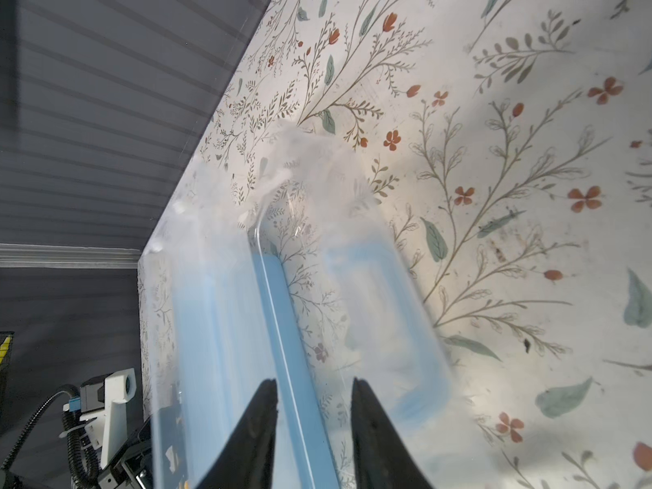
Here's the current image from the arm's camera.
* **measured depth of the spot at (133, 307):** 34 in
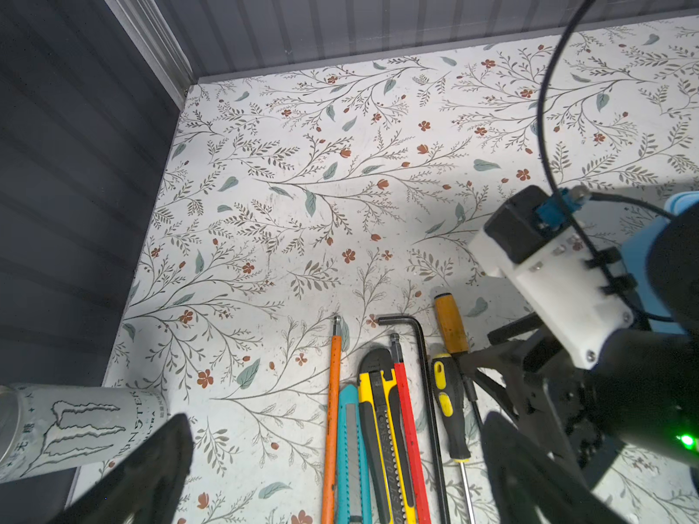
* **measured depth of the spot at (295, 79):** 19 in
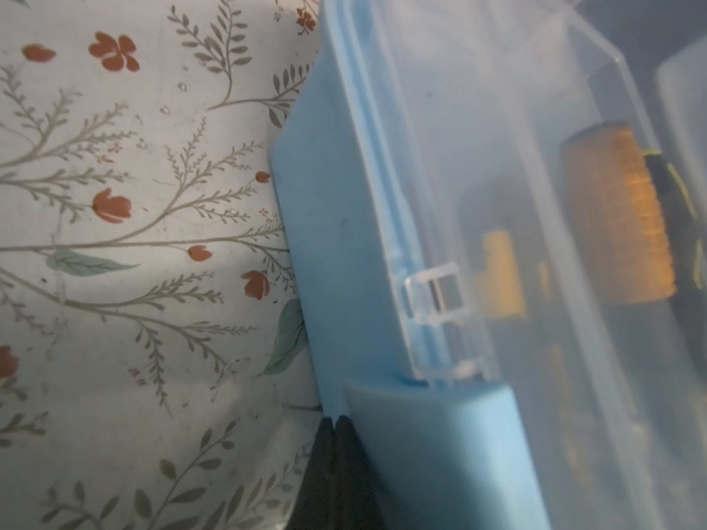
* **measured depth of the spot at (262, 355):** 5 in
